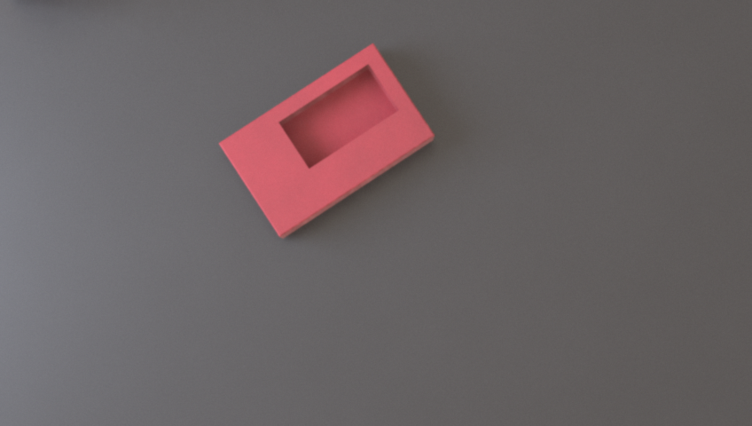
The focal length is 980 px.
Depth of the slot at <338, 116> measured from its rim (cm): 0.9
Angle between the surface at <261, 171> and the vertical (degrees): 90
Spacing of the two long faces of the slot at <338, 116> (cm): 2.2
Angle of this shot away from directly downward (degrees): 4
